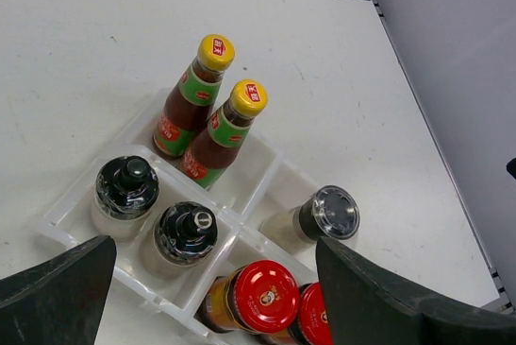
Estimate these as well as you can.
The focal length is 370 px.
width (the yellow cap located at (216, 50)):
0.032 metres
point-to-point distance the yellow cap located at (216, 50)–the jar located at (256, 301):
0.227 metres
